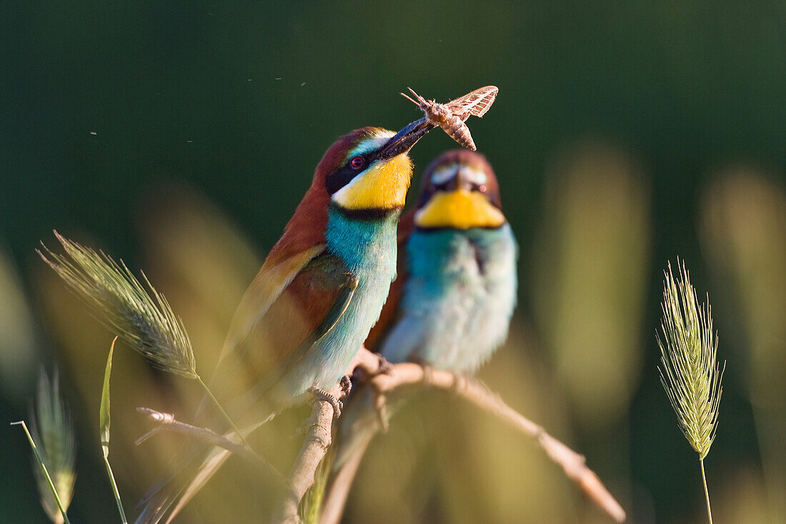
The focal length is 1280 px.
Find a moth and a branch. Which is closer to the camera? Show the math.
Moth: pixel (456, 111), depth ~ 73.9 cm
Branch: pixel (201, 436), depth ~ 65.4 cm
Depths: 65.4 < 73.9
Answer: branch
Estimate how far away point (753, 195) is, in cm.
91.7
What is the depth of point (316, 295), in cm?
92.0
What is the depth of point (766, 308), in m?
0.841
